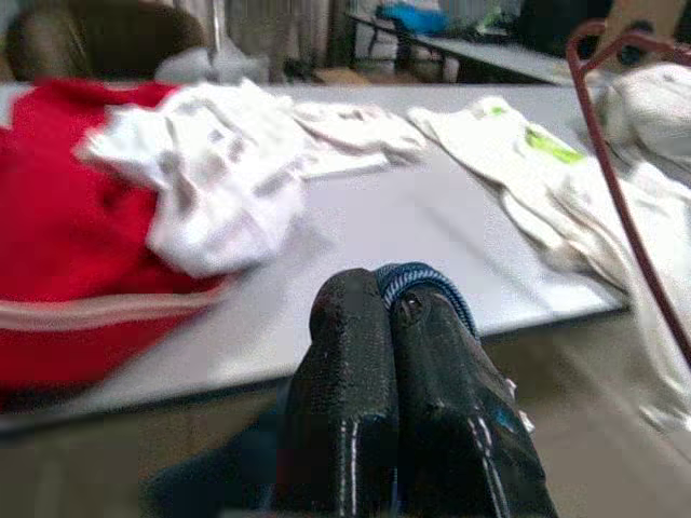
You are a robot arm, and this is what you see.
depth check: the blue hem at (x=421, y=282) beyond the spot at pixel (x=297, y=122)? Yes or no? no
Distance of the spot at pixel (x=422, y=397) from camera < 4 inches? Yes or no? yes
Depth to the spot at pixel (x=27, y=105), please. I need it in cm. approx. 42.9 centimeters
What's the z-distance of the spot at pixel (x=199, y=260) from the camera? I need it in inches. approx. 9.8 inches
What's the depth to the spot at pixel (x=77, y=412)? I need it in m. approx. 0.214 meters
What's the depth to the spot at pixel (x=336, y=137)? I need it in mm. approx. 512 millimeters
